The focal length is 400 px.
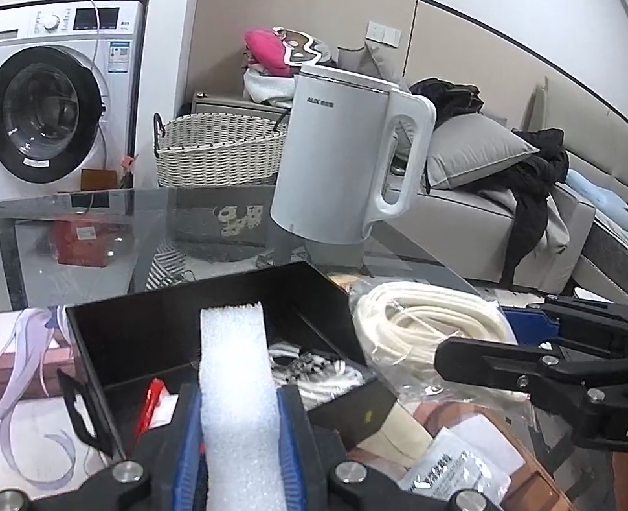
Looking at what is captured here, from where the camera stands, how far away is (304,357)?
258 millimetres

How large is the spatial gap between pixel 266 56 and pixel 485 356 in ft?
5.05

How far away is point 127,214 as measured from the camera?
486mm

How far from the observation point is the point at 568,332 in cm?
18.1

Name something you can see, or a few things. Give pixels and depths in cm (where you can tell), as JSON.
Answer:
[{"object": "glass table", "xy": [37, 245]}, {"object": "white electric kettle", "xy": [347, 161], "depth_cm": 49.2}]

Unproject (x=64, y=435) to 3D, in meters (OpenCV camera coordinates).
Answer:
(-0.150, 0.109, 0.189)

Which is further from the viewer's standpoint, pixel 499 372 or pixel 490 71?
pixel 490 71

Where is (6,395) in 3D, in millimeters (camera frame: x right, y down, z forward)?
(-203, 92, 195)

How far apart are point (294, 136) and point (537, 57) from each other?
2.28 m

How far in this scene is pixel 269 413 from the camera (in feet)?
0.35

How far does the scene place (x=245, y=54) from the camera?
5.447 feet

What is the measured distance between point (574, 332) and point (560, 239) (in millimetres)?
1663

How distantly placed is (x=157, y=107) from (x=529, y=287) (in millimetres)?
1732

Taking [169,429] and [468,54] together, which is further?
[468,54]

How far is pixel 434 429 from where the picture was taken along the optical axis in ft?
0.90

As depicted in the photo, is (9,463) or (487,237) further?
(487,237)

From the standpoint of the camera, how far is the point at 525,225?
1.45 meters

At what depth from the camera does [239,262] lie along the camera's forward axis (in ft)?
1.46
